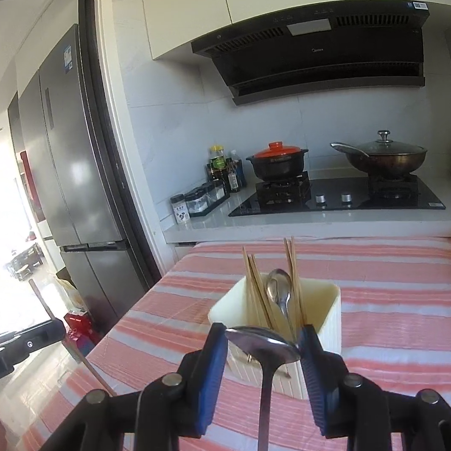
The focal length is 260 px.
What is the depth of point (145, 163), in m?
0.84
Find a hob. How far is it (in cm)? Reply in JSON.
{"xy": [334, 199], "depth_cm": 86.6}
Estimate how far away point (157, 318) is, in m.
0.56
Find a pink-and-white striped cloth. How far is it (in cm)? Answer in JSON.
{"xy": [415, 328], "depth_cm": 38.3}
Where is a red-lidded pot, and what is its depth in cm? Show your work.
Location: (279, 163)
Endpoints: (251, 164), (304, 157)
Span in pixels = √((304 - 251)² + (164 - 157)²) = 53 px
Physical span ≈ 20.6 cm
Distance from the camera = focal length × physical span / span in pixels = 260 × 20.6 / 53 = 101.1 cm
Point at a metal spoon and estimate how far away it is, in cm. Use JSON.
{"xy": [264, 343], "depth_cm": 12.2}
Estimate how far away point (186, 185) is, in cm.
107.3
